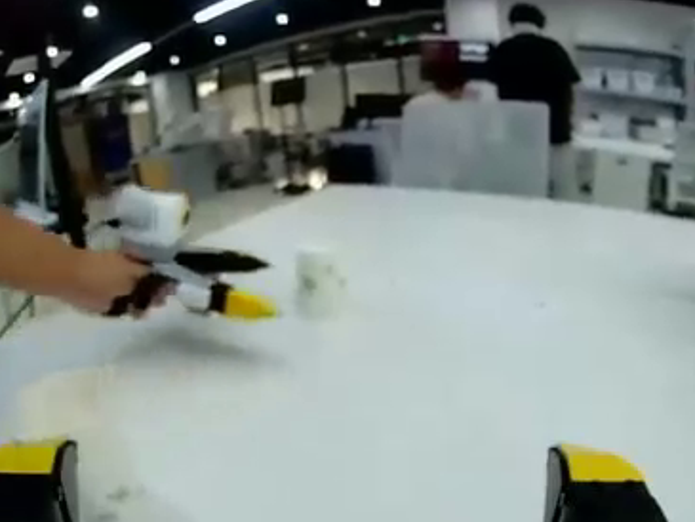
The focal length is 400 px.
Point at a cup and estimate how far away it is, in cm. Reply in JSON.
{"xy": [318, 275], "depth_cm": 47.5}
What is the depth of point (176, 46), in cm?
515.6
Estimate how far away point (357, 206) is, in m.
1.004
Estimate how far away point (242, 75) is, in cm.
550.6
